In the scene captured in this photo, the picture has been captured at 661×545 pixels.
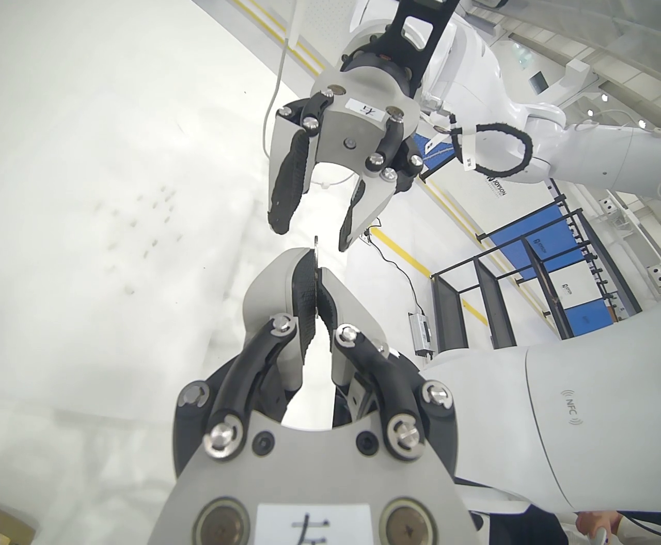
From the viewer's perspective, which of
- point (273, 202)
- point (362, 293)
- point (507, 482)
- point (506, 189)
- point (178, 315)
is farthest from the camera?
point (506, 189)

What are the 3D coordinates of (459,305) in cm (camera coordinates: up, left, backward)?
(-30.0, -126.9, -222.7)

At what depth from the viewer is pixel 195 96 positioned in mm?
339

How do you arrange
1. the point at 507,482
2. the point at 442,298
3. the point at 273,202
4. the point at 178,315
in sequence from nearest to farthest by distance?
the point at 273,202, the point at 178,315, the point at 507,482, the point at 442,298

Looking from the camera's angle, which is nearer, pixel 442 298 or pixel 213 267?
pixel 213 267

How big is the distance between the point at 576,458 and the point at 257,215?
47.8 centimetres

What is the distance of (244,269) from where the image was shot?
0.285m

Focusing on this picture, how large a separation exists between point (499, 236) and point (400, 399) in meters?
4.588

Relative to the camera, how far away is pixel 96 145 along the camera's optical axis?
8.80 inches

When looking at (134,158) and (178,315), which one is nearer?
(178,315)

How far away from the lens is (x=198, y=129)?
0.319m

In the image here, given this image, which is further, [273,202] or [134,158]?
[134,158]

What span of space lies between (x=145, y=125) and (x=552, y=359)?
23.19 inches

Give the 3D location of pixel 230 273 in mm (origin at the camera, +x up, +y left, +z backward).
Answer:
(-1, 100, -270)

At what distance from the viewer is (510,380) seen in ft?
1.062

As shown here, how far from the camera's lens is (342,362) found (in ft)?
0.268

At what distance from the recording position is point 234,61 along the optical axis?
0.443 m

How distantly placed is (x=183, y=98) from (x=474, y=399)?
58.3cm

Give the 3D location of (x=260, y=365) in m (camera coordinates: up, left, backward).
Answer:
(-0.028, 0.018, -0.073)

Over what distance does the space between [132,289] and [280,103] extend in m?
0.468

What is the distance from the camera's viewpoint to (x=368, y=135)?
15.1 centimetres

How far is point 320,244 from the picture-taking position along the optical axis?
0.400 m

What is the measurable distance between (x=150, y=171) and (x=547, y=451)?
550 millimetres
